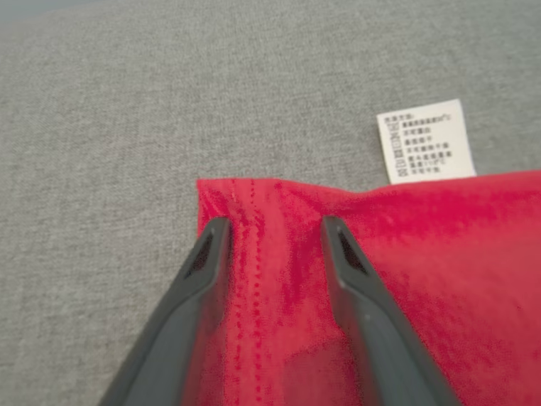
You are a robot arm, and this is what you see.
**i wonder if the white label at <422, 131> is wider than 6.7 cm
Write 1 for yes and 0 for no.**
0

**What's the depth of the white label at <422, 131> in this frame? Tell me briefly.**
The camera sees the white label at <422, 131> at a depth of 0.115 m.

